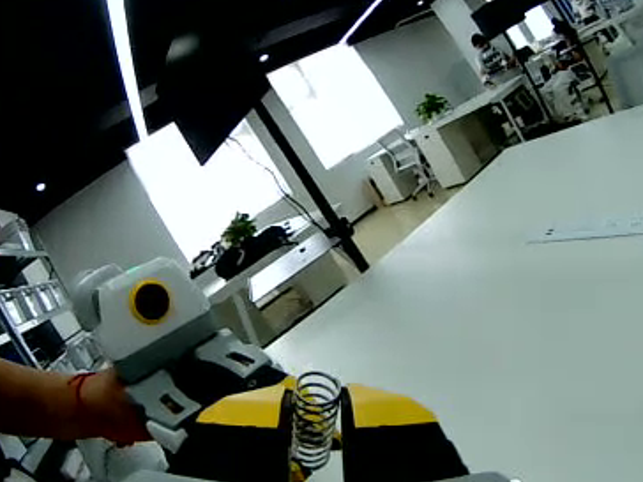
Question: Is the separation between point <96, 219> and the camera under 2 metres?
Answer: No.

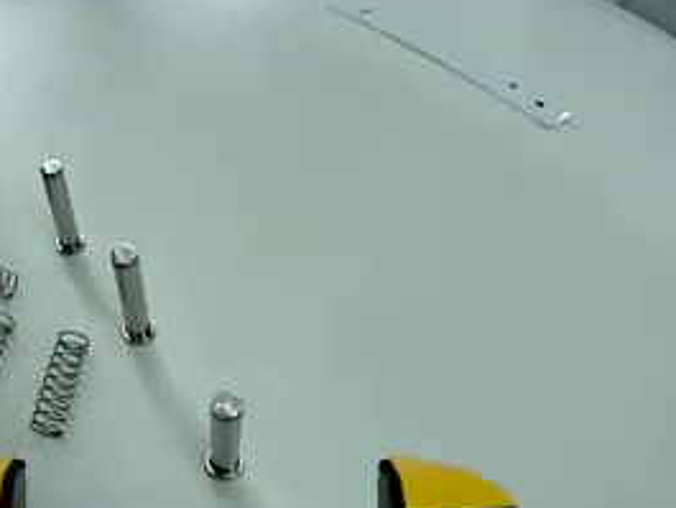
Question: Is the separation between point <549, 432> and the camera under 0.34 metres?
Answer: Yes.

